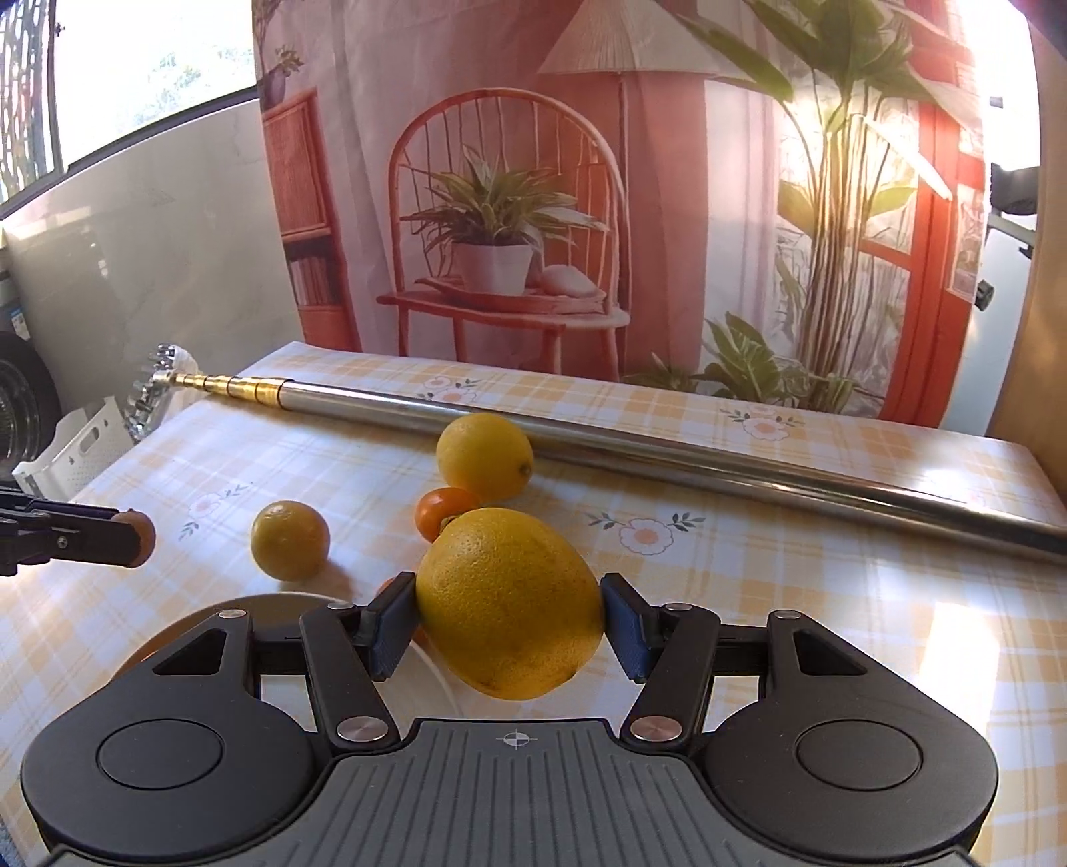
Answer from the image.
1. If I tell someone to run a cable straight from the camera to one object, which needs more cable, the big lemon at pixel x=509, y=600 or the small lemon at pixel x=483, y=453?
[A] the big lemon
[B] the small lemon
[B]
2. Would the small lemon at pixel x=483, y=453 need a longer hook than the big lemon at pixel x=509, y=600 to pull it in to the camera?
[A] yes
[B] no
[A]
